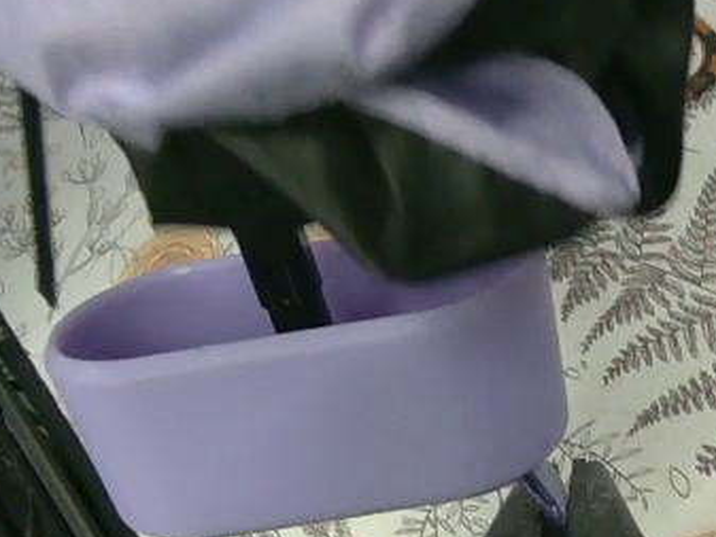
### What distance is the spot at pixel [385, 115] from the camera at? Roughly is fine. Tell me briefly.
Along the camera's viewing axis, the spot at pixel [385, 115] is 7 cm out.

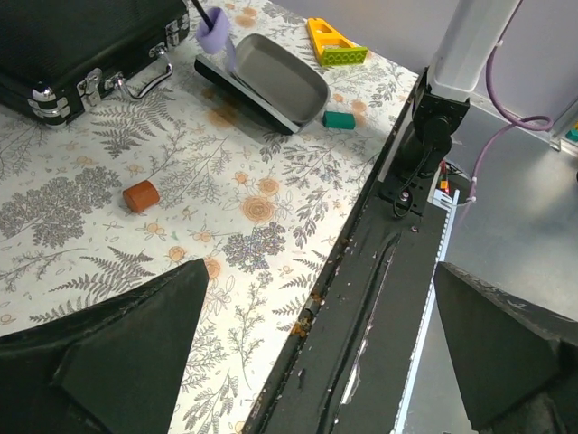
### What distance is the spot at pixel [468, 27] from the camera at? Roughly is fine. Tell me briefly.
Along the camera's viewing axis, the spot at pixel [468, 27] is 41 cm out.

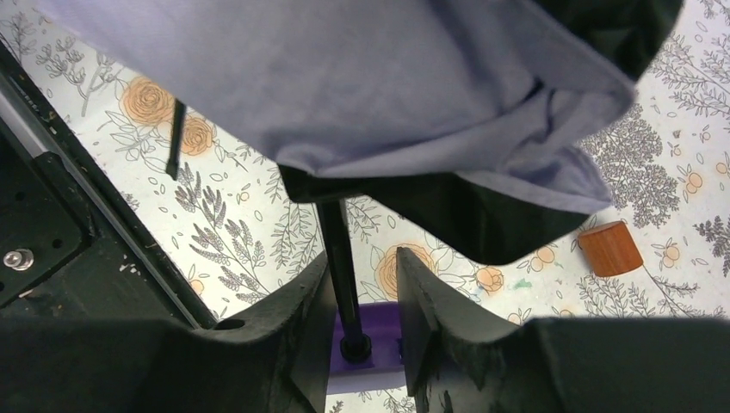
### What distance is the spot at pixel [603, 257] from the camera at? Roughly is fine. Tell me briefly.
Along the camera's viewing axis, the spot at pixel [603, 257] is 24 cm out.

